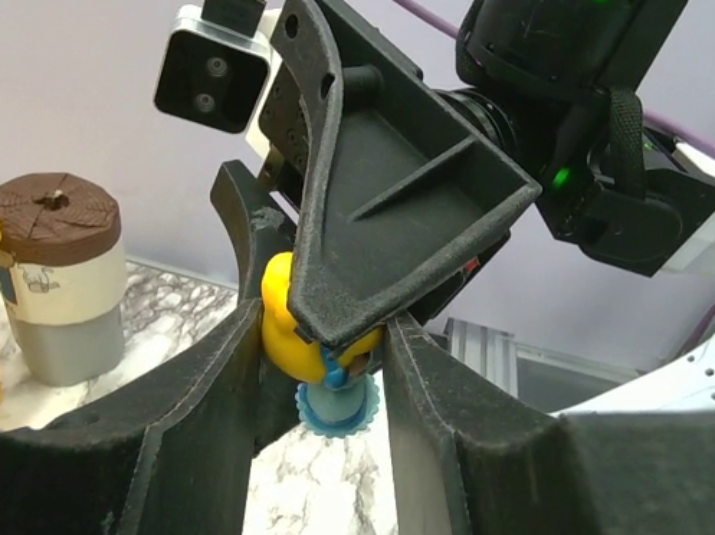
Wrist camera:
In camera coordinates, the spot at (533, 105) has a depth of 24.7cm.
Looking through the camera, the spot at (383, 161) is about 16.0cm away.
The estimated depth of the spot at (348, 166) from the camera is 15.2cm.
